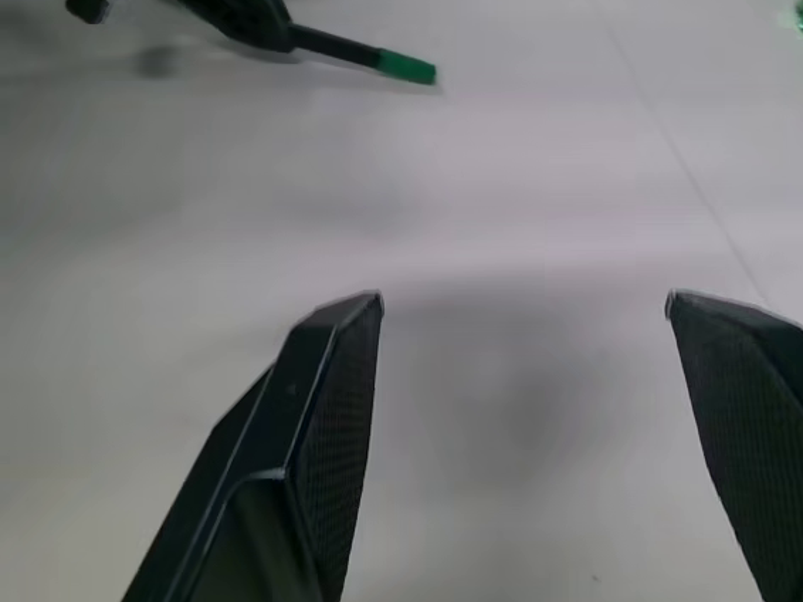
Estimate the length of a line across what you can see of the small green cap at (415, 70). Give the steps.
Physical span ≈ 3.3 cm
Opposite edges: (379, 60), (436, 77)
Span in pixels = √((436 - 379)² + (77 - 60)²) = 59 px
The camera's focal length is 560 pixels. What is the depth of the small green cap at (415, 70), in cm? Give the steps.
Depth = focal length · physical span / span in pixels = 560 · 3.3 / 59 = 31.3 cm
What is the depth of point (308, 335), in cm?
7.4
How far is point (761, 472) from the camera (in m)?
0.070
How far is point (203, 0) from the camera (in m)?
0.249
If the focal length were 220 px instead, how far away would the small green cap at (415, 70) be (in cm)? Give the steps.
Depth = focal length · physical span / span in pixels = 220 · 3.3 / 59 = 12.3 cm
